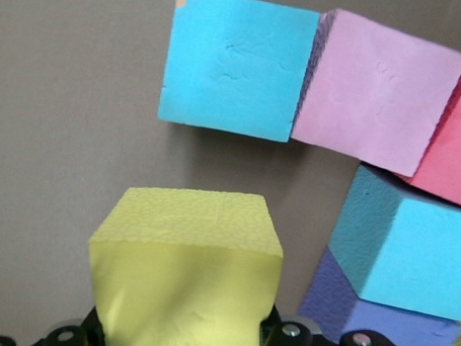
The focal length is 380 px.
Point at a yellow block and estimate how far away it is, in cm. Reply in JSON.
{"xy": [186, 261], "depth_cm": 11.3}
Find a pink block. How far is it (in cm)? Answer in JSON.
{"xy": [379, 90], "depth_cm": 16.6}
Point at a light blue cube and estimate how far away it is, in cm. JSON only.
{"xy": [238, 53], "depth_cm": 16.1}
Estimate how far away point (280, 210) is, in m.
0.25
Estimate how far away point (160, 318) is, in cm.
11.7
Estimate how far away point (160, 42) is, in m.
0.22
